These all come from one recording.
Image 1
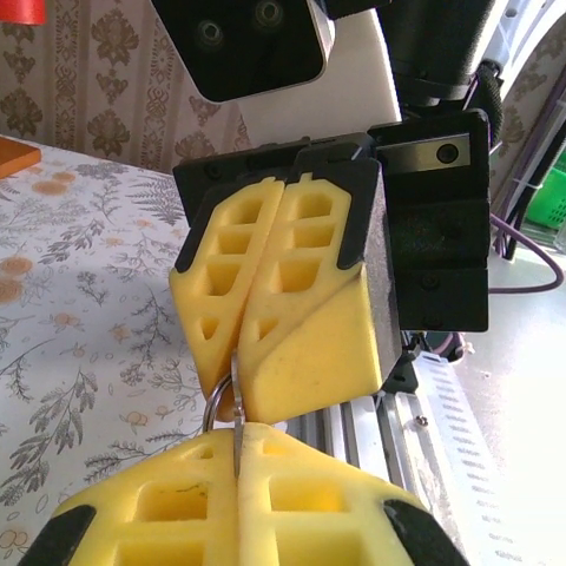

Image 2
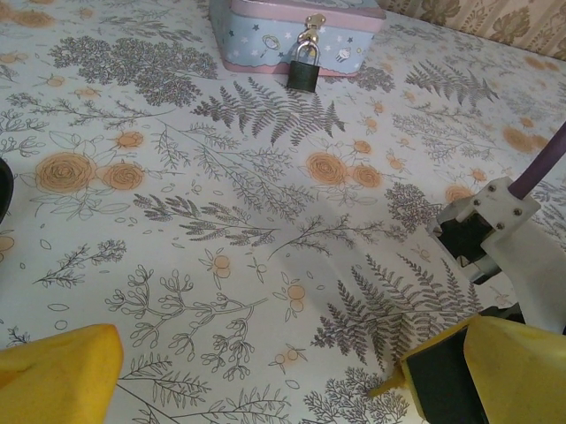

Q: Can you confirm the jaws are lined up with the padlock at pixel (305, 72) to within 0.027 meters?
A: No.
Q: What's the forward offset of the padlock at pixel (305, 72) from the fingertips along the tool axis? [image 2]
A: The padlock at pixel (305, 72): 0.328 meters.
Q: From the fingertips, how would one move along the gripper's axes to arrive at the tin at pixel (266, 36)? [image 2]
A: Approximately 0.023 meters left, 0.081 meters up and 0.323 meters forward.
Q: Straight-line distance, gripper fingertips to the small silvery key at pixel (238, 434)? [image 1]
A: Approximately 0.011 meters.
